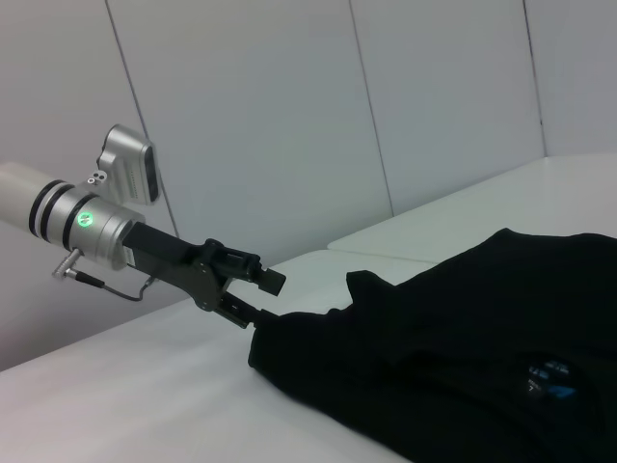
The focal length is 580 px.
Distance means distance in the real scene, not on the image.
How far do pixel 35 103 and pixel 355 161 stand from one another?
0.508 meters

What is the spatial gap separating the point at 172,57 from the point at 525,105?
72.0 centimetres

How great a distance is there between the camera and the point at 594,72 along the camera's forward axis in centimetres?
108.2

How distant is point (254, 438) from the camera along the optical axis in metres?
0.425

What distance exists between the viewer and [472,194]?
1.073 m

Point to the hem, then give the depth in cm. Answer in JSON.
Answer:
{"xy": [271, 333], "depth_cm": 54.0}

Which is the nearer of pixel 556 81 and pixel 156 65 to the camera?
pixel 156 65

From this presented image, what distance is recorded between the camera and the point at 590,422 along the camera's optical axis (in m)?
0.343

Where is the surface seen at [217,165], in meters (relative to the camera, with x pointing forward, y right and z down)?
(0.912, -0.151, -0.105)

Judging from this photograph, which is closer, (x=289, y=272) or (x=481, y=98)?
(x=289, y=272)

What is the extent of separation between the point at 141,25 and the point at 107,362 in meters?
0.477

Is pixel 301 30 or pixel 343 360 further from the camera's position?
pixel 301 30

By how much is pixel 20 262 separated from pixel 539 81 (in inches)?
39.21

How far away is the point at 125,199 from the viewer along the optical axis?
1.996ft

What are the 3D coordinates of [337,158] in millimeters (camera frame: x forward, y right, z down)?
(1012, 41, -129)

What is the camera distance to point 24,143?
786 mm

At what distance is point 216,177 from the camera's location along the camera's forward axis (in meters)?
0.912

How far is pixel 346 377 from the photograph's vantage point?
472 mm
